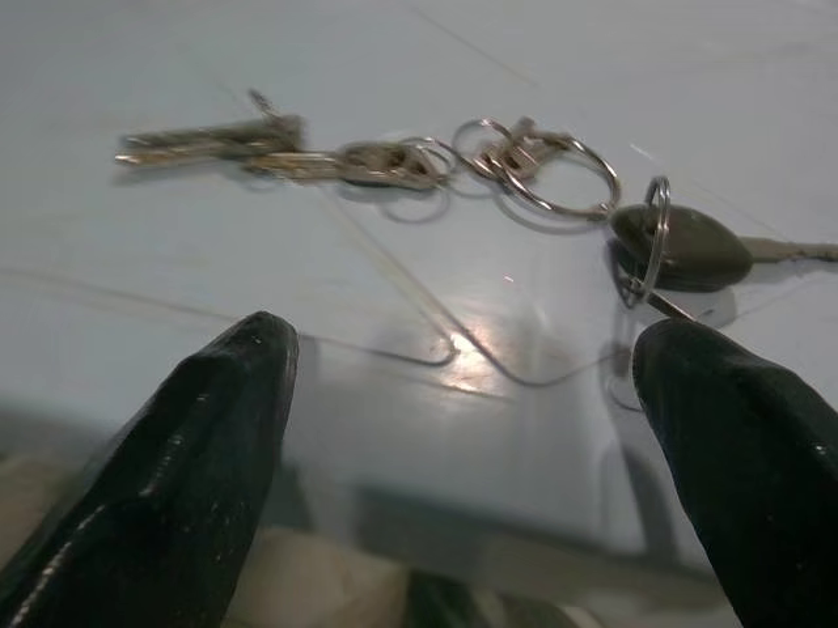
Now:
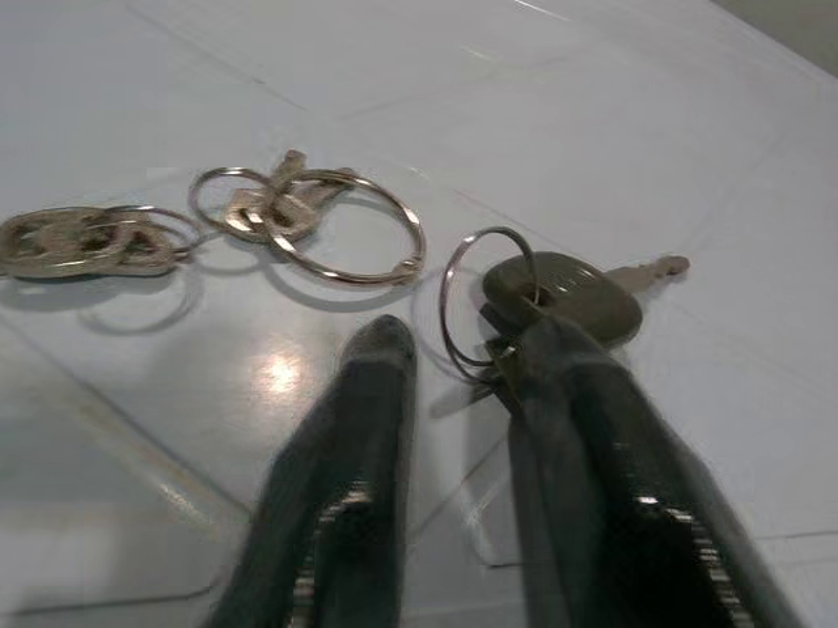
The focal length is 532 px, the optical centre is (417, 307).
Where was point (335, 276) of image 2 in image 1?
[546, 207]
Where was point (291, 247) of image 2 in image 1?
[517, 183]
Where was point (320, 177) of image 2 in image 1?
[544, 137]
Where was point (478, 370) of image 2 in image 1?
[646, 290]
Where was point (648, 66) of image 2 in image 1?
out of view
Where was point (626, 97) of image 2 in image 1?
out of view
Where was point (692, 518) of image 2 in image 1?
on the gripper
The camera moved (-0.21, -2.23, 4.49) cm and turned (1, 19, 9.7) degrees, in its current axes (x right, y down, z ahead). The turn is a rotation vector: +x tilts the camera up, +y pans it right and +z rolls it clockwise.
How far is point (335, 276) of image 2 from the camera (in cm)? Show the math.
Same point in image 1: (546, 207)
Lens distortion: small
Without the rotation = (546, 207) rotated by (-1, -19, -9.7) degrees = (350, 213)
Disparity in y = 213 - 276 = -63 px
Pixels from centre = 213 - 307 = -94 px
Depth = (focal length * move down - pixels from centre * move ahead) / disparity = (532 * (-2.23) - (-94) * 4.49) / (-63) = (-1186.36 - (-422.06)) / (-63) = -764.3 / (-63) = 12.1 cm
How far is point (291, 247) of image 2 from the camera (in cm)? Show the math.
Same point in image 1: (517, 183)
Lens distortion: small
Without the rotation = (517, 183) rotated by (-1, -19, -9.7) degrees = (318, 193)
Disparity in y = 193 - 247 = -54 px
Pixels from centre = 193 - 307 = -114 px
Depth = (focal length * move down - pixels from centre * move ahead) / disparity = (532 * (-2.23) - (-114) * 4.49) / (-54) = (-1186.36 - (-511.86)) / (-54) = -674.5 / (-54) = 12.5 cm
